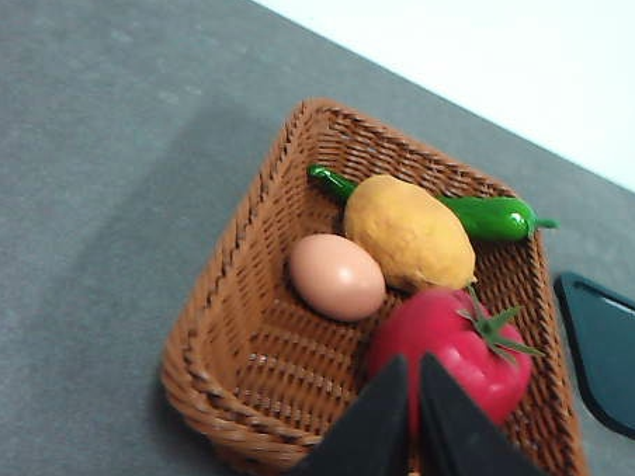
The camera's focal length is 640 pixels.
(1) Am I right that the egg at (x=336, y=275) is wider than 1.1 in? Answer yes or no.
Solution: Yes
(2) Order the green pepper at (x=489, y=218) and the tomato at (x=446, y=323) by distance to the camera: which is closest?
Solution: The tomato
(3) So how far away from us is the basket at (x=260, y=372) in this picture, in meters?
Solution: 0.321 m
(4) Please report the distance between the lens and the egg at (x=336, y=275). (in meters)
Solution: 0.348 m
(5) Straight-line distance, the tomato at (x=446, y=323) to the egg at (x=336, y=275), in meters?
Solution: 0.075 m
